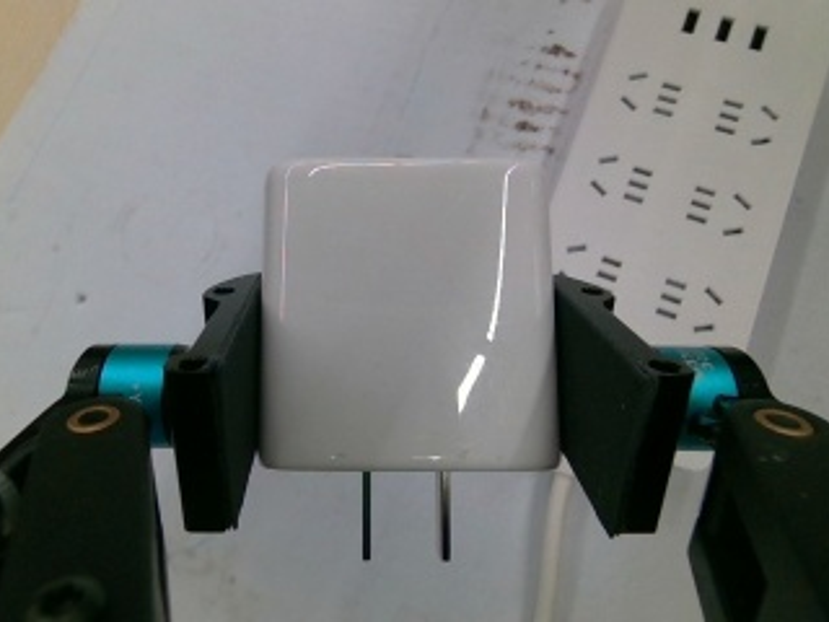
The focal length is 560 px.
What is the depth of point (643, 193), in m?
0.228
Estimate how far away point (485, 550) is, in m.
0.229
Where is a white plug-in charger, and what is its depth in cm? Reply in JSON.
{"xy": [408, 312], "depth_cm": 7.9}
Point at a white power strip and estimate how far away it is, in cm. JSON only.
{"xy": [698, 169], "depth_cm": 22.8}
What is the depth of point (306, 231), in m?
0.082
